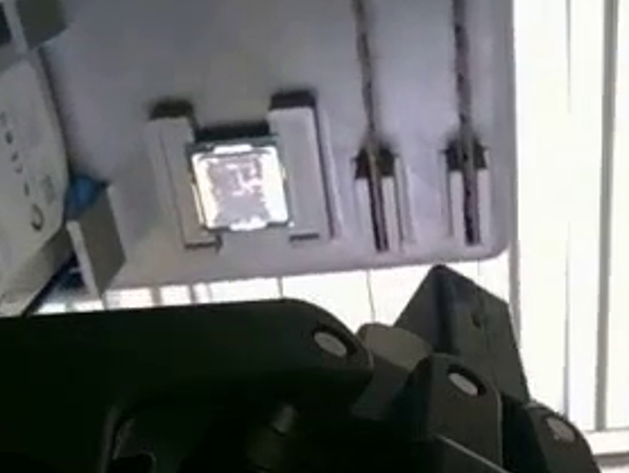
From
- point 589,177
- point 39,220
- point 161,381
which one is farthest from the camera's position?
point 589,177

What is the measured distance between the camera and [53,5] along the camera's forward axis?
34.3 cm

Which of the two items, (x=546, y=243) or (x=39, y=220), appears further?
(x=546, y=243)

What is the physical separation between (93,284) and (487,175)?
6.13 inches

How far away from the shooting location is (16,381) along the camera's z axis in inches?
3.28

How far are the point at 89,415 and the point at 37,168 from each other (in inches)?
10.62

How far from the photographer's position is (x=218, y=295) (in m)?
0.404

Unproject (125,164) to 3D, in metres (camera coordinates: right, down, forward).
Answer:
(-0.073, -0.027, 0.370)

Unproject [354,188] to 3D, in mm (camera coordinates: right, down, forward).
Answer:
(16, -18, 361)

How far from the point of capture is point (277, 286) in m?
0.396

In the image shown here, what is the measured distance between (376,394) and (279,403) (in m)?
0.016

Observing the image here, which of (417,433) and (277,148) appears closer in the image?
(417,433)

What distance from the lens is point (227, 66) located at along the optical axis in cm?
35.1

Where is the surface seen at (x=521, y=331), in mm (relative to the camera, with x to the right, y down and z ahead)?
(93, 43, 395)

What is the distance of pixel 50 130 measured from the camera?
355mm

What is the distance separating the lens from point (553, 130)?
0.357 m

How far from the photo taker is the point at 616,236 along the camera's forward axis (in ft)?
1.220

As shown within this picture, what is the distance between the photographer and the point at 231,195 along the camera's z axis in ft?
1.181

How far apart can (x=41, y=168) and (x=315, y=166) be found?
0.326 ft

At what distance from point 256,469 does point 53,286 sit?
0.257 m

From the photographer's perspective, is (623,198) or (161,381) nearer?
(161,381)

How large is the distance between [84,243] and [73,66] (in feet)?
0.218

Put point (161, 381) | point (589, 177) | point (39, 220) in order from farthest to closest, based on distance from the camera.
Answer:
point (589, 177) → point (39, 220) → point (161, 381)
